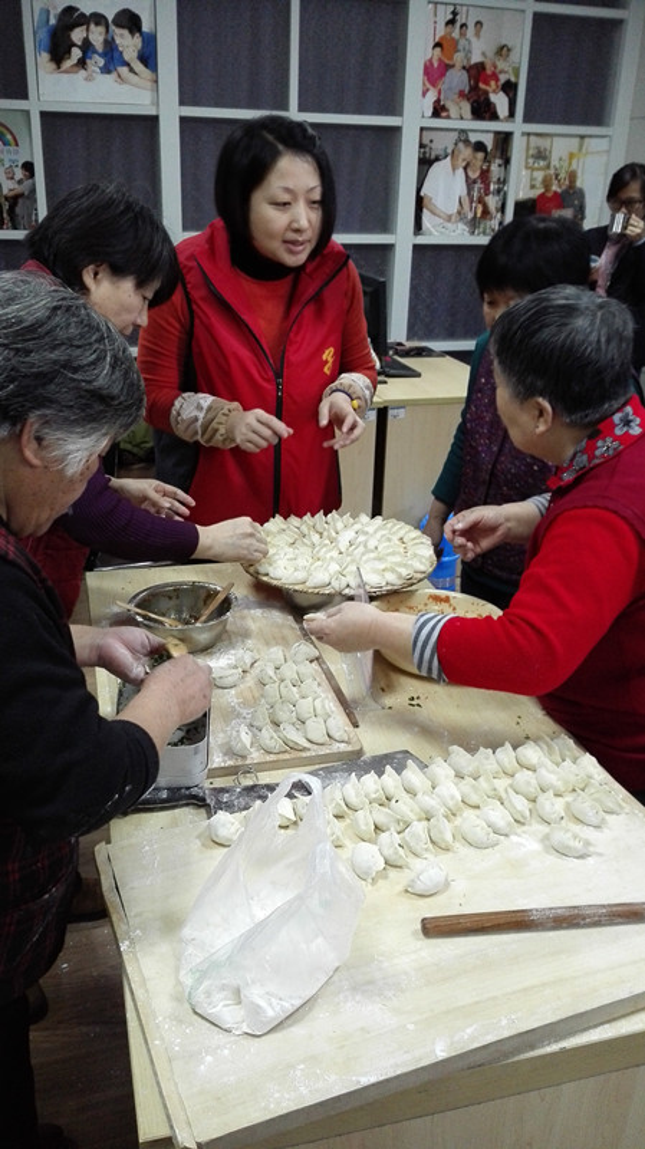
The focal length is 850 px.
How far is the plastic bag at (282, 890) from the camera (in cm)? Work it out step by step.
Edge pixels: (323, 793), (187, 1001)
True size ≈ 20.6 cm
Size in the image = √((323 − 187)² + (1001 − 793)²) = 249 px
Depth = focal length × true size ÷ size in the image = 850 × 20.6 ÷ 249 = 70.3 cm
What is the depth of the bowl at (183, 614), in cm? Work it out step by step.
Edge pixels: (125, 603), (233, 603)
True size ≈ 17.1 cm
Size in the image = 233 − 125 = 108 px
Depth = focal length × true size ÷ size in the image = 850 × 17.1 ÷ 108 = 134.6 cm
